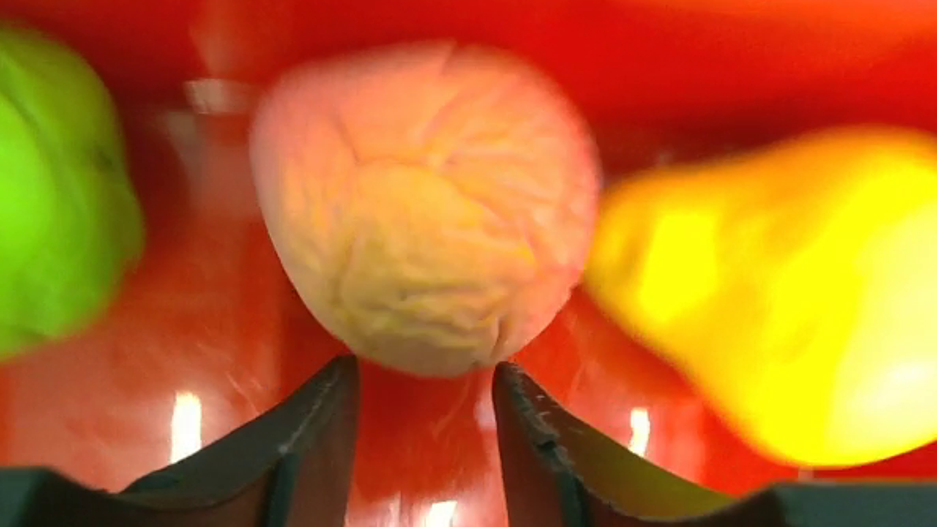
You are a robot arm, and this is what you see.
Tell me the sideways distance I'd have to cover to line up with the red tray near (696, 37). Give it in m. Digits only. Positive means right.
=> 0.051
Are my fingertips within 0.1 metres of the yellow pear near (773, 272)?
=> yes
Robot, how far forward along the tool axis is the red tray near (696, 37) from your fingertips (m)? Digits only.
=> 0.029
